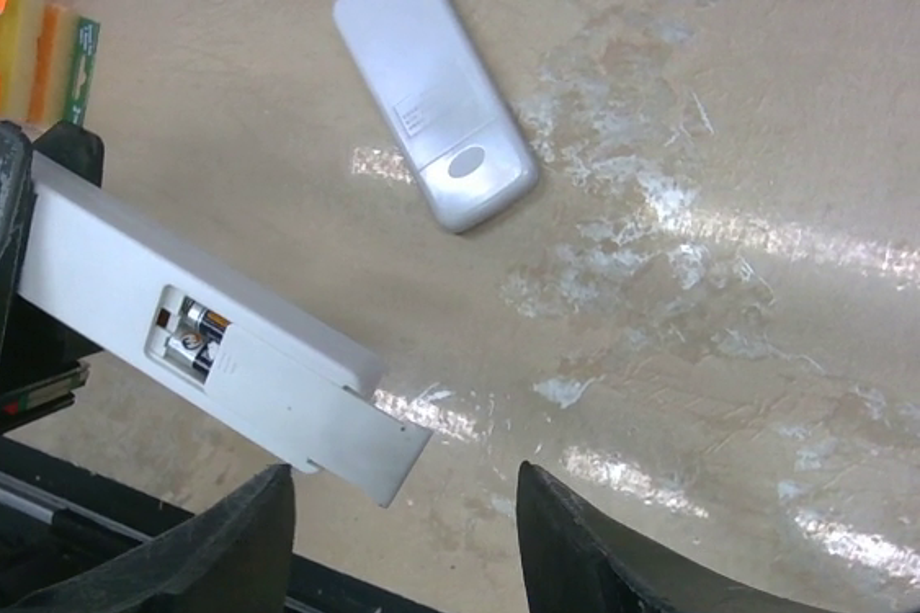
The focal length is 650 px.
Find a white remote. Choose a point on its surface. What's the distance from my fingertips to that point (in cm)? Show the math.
Where the fingertips would meet: pixel (404, 479), depth ≈ 14.9 cm
White remote: pixel (468, 156), depth ≈ 30.6 cm
Ahead = object depth - fingertip depth = 30.6 - 14.9 = 15.7 cm
Right of the fingertips ≈ 2.9 cm
Down from the fingertips ≈ -13.6 cm
Total distance = √(ahead² + right² + down²) = √(15.7² + 2.9² + (-13.6)²) = 21.0 cm
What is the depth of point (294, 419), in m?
0.174
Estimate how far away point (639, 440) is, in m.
0.314
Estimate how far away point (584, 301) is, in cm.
31.4
